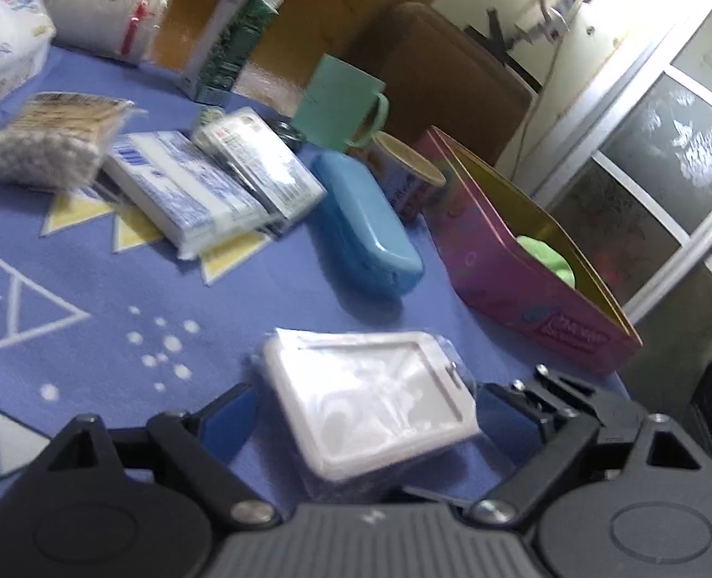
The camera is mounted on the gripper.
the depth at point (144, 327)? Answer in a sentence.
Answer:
The camera is 14.6 cm from point (144, 327).
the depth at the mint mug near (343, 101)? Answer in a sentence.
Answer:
The camera is 41.2 cm from the mint mug near (343, 101).
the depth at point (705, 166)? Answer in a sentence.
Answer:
The camera is 52.8 cm from point (705, 166).
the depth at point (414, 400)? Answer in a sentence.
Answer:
The camera is 18.3 cm from point (414, 400).
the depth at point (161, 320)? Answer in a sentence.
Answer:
The camera is 15.4 cm from point (161, 320).
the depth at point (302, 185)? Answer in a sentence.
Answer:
The camera is 26.9 cm from point (302, 185).
